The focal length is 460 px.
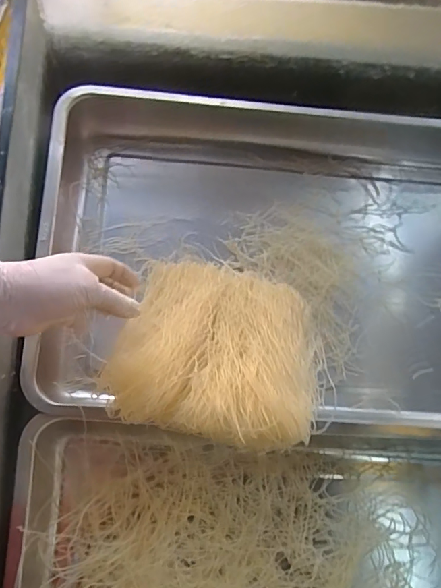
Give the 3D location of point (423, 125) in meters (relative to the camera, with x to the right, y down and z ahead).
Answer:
(0.250, -0.200, 0.647)

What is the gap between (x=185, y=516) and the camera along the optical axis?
1.498ft

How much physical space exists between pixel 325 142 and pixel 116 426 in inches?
17.27

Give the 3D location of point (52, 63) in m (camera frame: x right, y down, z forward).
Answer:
(-0.199, -0.260, 0.578)

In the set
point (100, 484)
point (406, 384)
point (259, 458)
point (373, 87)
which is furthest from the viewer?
point (373, 87)

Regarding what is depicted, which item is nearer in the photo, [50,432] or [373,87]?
[50,432]

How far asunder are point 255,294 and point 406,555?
1.106 ft

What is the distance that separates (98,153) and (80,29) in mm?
125

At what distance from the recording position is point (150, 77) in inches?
24.34

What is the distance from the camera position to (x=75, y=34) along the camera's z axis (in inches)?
22.08

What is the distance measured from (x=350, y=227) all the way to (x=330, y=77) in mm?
182

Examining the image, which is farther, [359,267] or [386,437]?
[359,267]

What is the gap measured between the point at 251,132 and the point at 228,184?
6.7 centimetres

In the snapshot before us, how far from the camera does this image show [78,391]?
492 mm

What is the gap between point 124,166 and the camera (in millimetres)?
613

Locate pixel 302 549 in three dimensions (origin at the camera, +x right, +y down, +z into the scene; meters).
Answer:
(0.089, 0.278, 0.462)

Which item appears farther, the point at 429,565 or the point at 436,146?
the point at 436,146

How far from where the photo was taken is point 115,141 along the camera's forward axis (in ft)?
2.022

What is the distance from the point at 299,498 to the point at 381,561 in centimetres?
11.3

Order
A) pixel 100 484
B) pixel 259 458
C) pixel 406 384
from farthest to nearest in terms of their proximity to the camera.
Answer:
pixel 406 384
pixel 259 458
pixel 100 484

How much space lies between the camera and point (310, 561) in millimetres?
461

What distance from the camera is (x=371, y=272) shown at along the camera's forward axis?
0.609 m

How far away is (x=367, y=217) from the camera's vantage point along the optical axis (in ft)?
2.092
